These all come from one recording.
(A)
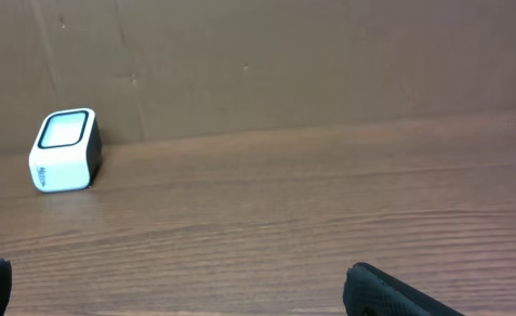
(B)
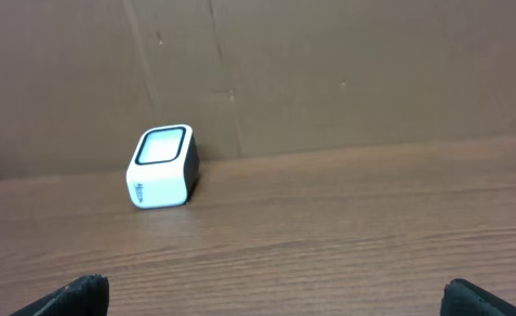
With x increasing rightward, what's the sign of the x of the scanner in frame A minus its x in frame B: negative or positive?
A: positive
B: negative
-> B
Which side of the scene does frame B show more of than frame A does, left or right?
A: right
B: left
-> B
